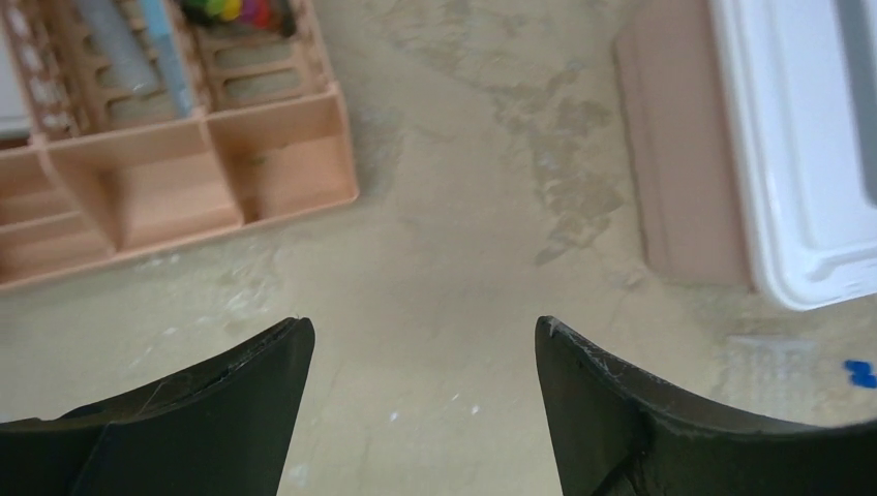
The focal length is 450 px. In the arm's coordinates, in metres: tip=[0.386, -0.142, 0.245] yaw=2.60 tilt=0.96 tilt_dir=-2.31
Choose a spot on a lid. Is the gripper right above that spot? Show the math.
Lid: at (795, 43)
Spot straight below the gripper: (356, 309)
Offset right in the image ≈ 0.273 m
Offset up in the image ≈ 0.183 m
Image right, in the arm's axes = (cos(yaw), sin(yaw)) = (cos(2.60), sin(2.60)) = (-0.857, 0.516)
Image up, in the arm's axes = (-sin(yaw), cos(yaw)) = (-0.516, -0.857)
Move = offset right × image right + offset up × image up = 0.273 × (-0.857, 0.516) + 0.183 × (-0.516, -0.857) = (-0.328, -0.016) m
Target = tip + move = (0.386, -0.142) + (-0.328, -0.016) = (0.058, -0.158) m
Length of the move = √((-0.328)² + (-0.016)²) = 0.328 m
Lined up (within 0.02 m)? 0.328 ≥ 0.02, so no
